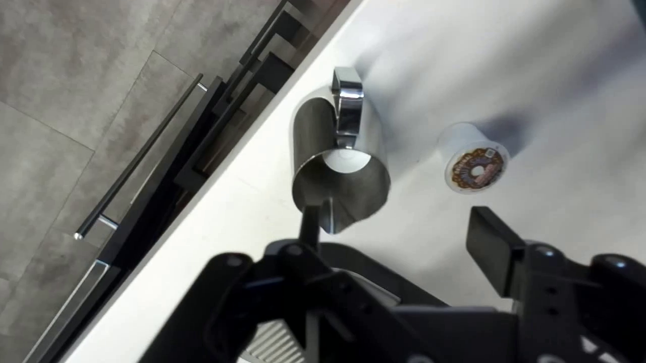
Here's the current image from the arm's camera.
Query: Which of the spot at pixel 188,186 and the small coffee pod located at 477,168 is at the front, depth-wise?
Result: the small coffee pod located at 477,168
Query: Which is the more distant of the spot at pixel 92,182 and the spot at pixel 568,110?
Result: the spot at pixel 92,182
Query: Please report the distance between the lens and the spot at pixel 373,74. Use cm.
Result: 28 cm
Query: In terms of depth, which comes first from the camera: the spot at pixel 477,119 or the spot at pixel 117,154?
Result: the spot at pixel 477,119
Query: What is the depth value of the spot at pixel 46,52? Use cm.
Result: 109 cm
